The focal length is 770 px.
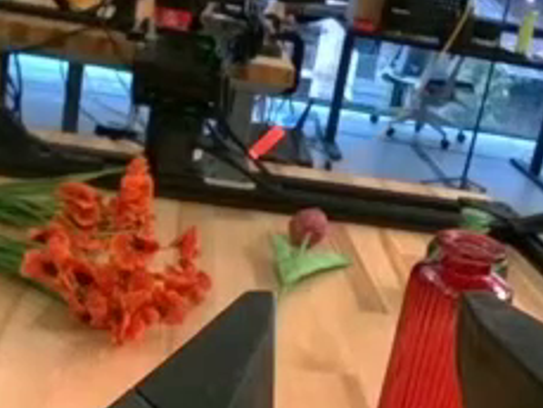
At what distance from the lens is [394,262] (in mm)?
700

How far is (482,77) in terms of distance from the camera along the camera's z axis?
4.427m

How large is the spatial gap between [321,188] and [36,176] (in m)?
0.285

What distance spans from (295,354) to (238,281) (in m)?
0.111

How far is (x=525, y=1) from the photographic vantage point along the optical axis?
173.62 inches

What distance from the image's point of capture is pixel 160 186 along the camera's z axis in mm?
755

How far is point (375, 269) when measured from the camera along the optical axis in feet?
2.211

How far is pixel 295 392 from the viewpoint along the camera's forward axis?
46.8 cm

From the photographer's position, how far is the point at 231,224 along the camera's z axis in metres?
0.723

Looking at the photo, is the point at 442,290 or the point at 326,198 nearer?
the point at 442,290

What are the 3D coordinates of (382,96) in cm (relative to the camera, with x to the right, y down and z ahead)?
(65.5, -63.0, 445.4)

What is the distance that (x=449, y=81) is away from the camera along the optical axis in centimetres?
439.7

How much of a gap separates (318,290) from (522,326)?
52.9cm

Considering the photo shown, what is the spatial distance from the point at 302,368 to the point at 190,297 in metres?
0.103

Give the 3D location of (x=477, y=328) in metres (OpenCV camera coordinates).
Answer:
(0.026, 0.015, 0.095)

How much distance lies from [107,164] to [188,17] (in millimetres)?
168

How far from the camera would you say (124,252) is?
51.6cm

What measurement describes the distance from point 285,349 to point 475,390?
0.427m

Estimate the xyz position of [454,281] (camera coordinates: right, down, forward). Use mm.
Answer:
(88, 37, 366)
